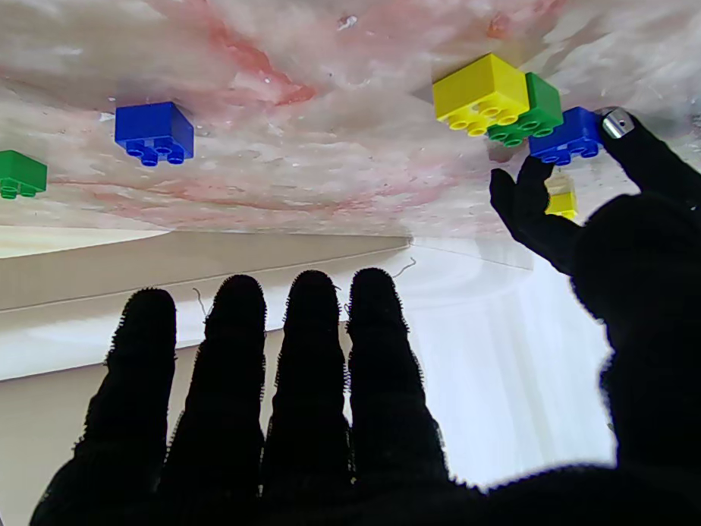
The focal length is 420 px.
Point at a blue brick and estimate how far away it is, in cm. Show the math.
Pixel: (155, 130)
Edges: (114, 138), (192, 131)
Apparent size = sqrt((192 - 114)^2 + (138 - 131)^2) = 78 px
Physical size: about 4.1 cm
Depth = focal length * physical size / apparent size = 420 * 4.1 / 78 = 22.1 cm
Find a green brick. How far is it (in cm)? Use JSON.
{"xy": [10, 174], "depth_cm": 26.6}
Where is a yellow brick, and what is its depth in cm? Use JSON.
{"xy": [482, 94], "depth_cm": 18.9}
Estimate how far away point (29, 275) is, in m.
0.463
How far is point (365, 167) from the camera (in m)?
0.326
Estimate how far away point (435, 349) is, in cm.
66.6
